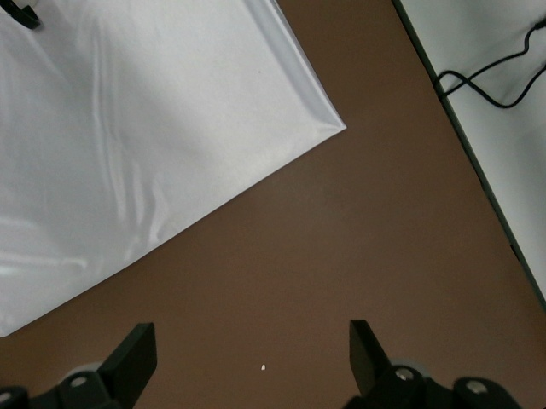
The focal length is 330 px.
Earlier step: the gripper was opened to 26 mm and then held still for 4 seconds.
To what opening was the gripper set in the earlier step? 26 mm
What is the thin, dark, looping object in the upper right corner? It looks like a black cable or cord.
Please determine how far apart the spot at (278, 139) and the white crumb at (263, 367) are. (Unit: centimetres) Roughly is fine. That's roughly 42 cm.
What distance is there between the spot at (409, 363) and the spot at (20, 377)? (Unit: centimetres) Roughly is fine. Estimated: 71 cm.
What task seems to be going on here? Possibly handling a plastic sheet or bag, though it's unclear
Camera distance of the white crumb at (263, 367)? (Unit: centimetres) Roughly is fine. Maybe 62 cm.
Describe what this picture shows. A black two-fingered gripper is over a brown surface with a shiny, whitish plastic sheet or bag on the left and a pale area with a black cord at the upper right.
